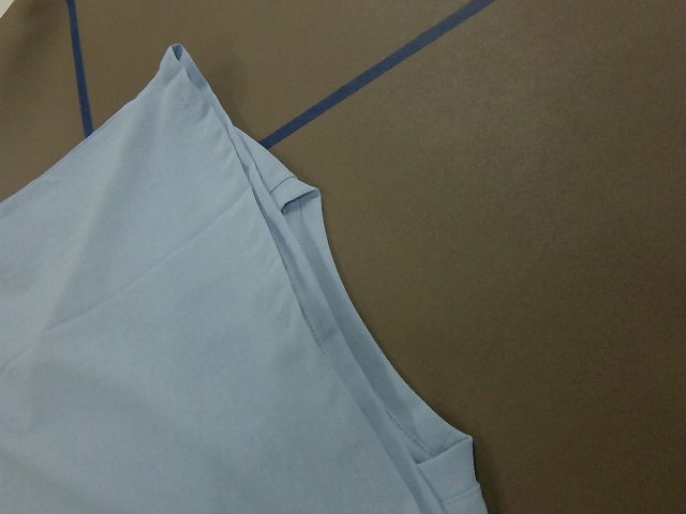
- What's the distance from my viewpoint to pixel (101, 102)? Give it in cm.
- I'd estimate 43.0 cm.
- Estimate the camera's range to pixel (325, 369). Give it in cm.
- I'd say 25.5 cm.
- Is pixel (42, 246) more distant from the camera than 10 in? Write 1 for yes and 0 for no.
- 1
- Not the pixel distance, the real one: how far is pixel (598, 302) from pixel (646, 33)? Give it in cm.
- approx 14.4 cm
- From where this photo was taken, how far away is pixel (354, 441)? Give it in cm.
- The camera is 23.6 cm from pixel (354, 441).
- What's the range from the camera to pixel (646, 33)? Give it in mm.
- Pixel (646, 33) sits about 250 mm away.
